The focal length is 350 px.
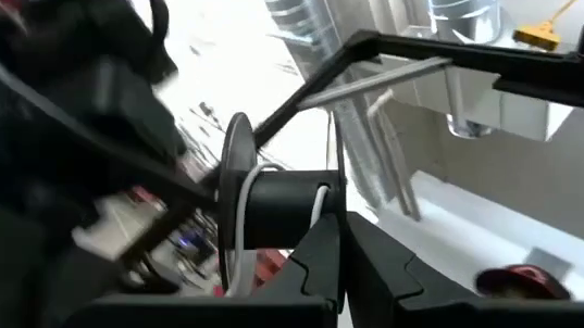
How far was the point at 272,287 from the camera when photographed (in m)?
0.061

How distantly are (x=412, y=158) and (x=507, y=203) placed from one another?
1040 mm

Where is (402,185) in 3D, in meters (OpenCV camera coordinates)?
(1.106, 0.211, 3.477)

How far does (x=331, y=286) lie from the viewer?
6.2 cm

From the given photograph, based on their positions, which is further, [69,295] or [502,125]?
[502,125]

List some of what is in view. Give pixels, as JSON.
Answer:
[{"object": "thin white cord", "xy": [237, 228]}]

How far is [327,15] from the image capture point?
286.4 centimetres

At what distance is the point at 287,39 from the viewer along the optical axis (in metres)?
3.008

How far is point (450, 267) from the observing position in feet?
10.890

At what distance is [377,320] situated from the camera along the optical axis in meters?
0.067

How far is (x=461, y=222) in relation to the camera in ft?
11.556

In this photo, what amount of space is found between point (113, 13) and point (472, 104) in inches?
81.80

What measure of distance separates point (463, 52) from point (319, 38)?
245.9 centimetres

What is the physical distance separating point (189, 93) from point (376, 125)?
354.3 cm

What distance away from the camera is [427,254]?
349.2 centimetres

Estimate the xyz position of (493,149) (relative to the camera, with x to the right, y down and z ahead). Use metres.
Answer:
(1.744, -0.127, 2.986)

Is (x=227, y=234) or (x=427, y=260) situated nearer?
(x=227, y=234)

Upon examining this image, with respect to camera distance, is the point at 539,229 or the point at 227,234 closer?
the point at 227,234
